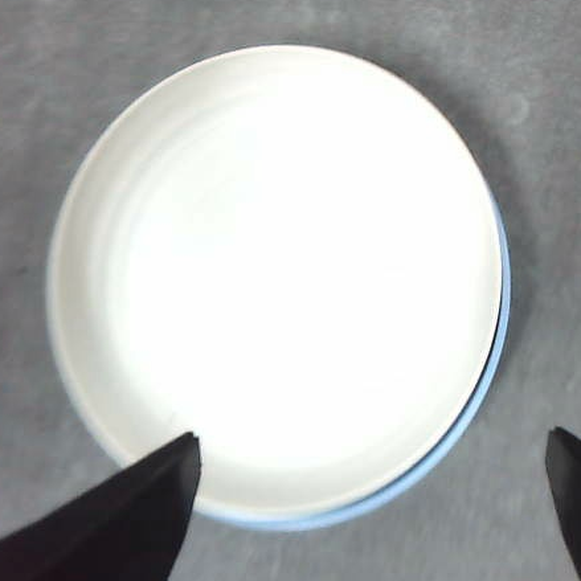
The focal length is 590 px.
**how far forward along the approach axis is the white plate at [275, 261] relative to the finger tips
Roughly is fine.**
Around 18cm.

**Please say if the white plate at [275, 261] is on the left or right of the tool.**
Left.

